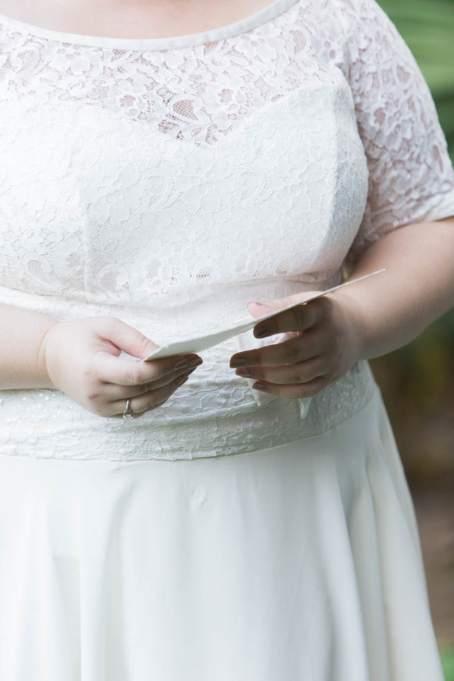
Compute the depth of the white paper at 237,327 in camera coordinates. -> 83.2 centimeters
